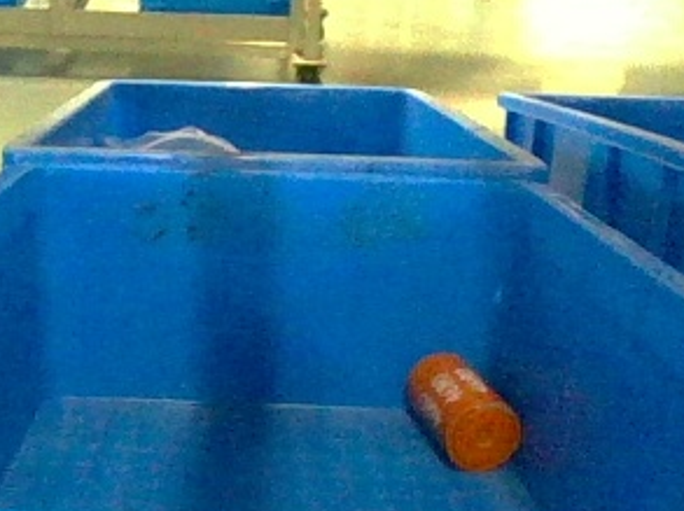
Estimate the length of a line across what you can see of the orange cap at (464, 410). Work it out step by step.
True span: about 4.5 cm
Edge pixels: (436, 440), (490, 385)
Span in the image = sqrt((490 - 436)^2 + (440 - 385)^2) = 77 px
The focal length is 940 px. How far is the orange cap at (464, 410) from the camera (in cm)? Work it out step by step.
Distance = focal length * true span / span in the image = 940 * 4.5 / 77 = 54.9 cm
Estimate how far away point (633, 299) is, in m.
0.398
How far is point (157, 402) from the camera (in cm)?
61.4
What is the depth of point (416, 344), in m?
0.604
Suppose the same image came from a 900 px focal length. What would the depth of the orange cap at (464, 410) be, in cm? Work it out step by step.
Distance = focal length * true span / span in the image = 900 * 4.5 / 77 = 52.6 cm
